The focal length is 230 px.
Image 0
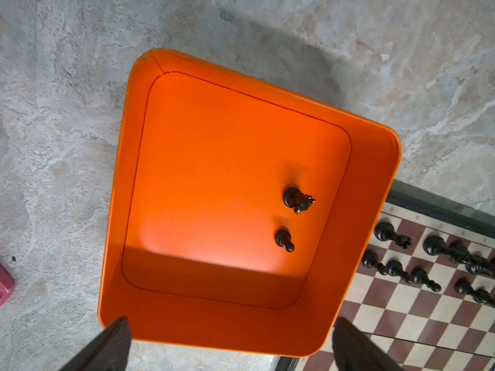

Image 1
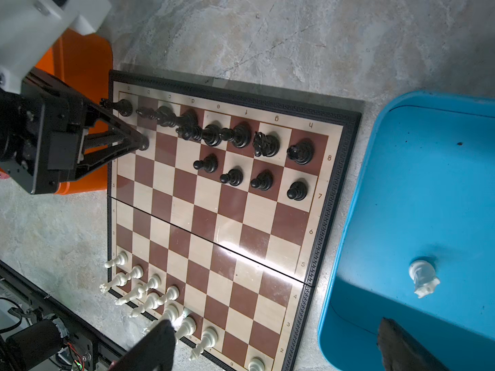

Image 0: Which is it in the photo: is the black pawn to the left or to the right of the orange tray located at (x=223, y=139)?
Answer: right
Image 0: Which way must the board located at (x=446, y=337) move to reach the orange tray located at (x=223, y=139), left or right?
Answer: left
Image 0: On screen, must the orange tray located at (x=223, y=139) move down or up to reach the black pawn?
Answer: down
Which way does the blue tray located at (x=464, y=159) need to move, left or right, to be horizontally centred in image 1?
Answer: left
